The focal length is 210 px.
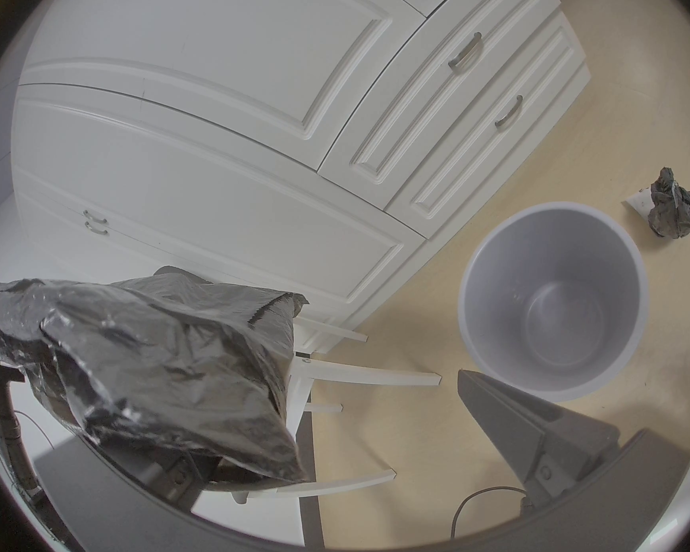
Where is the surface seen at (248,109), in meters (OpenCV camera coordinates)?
(-0.191, -0.320, 0.309)

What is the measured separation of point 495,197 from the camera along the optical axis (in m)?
0.479

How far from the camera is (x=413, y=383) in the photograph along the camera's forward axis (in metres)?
0.427

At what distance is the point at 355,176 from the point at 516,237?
0.337 metres

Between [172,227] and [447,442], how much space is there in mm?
899

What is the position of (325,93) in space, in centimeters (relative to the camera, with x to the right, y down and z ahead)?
(-4.1, -34.3, 30.7)

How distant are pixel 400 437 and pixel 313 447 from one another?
0.646 metres

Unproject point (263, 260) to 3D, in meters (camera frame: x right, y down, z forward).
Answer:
(-0.235, -0.045, 0.573)

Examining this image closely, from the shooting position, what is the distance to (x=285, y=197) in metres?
0.451

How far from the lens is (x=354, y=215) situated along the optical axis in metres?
0.504

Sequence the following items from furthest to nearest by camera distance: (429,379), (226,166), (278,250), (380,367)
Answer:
(380,367)
(278,250)
(429,379)
(226,166)

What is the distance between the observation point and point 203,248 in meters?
0.517

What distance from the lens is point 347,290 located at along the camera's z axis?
703 millimetres

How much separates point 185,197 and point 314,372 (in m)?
0.495

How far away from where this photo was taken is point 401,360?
24.07 inches

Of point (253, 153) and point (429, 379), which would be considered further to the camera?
point (429, 379)

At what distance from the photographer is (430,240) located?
58.5 cm

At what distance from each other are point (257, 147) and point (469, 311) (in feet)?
1.598

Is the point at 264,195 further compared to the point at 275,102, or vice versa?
the point at 264,195

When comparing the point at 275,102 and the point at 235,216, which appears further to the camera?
the point at 235,216

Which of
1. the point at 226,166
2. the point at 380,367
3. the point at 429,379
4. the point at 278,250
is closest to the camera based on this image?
the point at 226,166

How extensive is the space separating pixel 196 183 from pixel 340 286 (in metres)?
0.506

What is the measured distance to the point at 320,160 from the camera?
0.400 m
